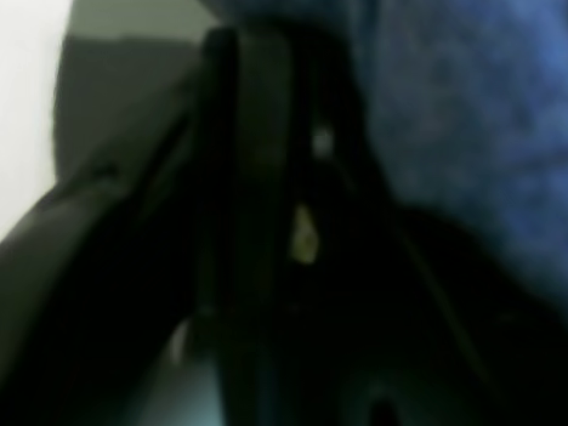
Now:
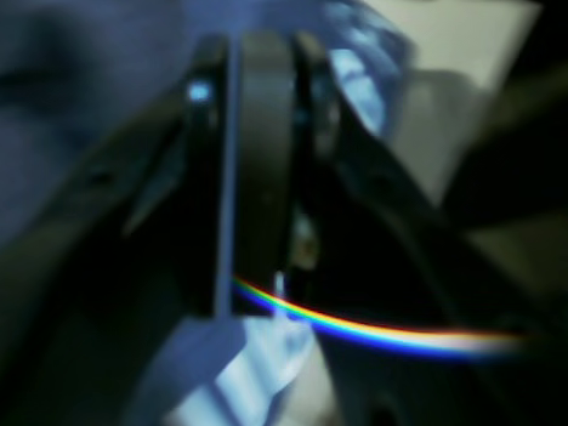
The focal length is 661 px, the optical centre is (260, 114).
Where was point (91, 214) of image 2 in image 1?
on the gripper
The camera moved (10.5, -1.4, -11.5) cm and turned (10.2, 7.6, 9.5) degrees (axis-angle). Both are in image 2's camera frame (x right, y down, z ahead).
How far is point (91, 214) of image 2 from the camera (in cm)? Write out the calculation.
In image 1: it moves with the camera, so can't triangulate
Depth by eye ≈ 7.7 cm
